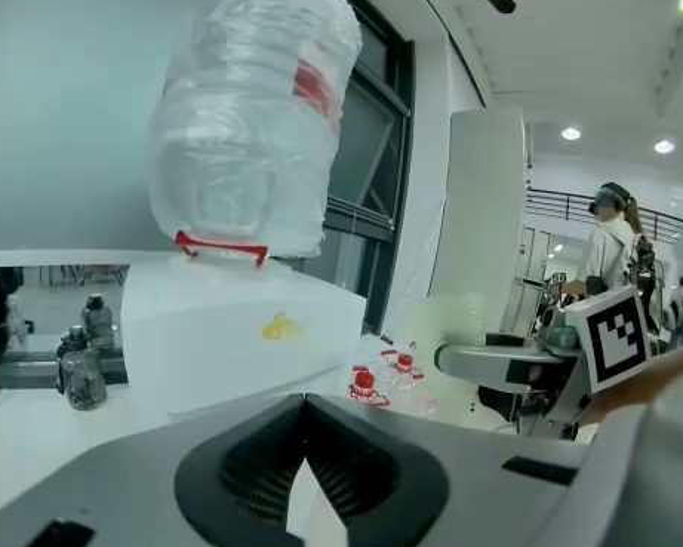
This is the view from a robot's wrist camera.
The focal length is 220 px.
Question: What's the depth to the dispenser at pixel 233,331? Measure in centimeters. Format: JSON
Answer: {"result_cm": 17.6}

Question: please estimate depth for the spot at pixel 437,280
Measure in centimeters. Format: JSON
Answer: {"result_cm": 127.4}

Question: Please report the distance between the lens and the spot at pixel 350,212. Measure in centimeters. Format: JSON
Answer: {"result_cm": 111.5}

